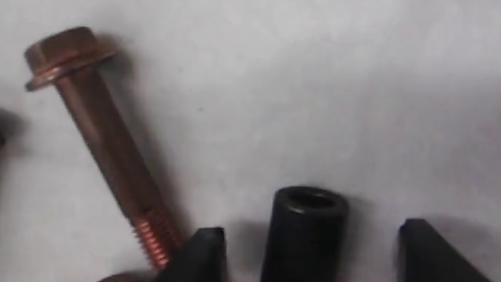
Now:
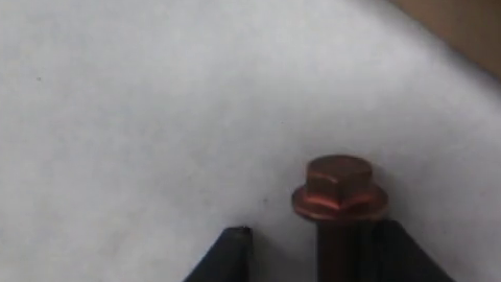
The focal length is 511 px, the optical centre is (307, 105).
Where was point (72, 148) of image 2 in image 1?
out of view
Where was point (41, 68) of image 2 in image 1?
out of view
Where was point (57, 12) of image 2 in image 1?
out of view
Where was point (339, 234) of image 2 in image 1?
on the gripper
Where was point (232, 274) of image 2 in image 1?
on the gripper
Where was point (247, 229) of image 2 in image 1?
on the gripper
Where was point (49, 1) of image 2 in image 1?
out of view
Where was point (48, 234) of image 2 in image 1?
out of view
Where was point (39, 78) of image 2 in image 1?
out of view
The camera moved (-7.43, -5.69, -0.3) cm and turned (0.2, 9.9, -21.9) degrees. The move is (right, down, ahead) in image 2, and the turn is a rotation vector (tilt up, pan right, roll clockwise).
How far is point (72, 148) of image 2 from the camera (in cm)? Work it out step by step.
Match in image 1: out of view, so can't triangulate
Estimated depth ≈ 10.7 cm
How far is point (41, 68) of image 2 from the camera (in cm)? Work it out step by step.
Match in image 1: out of view, so can't triangulate
Estimated depth ≈ 10.5 cm
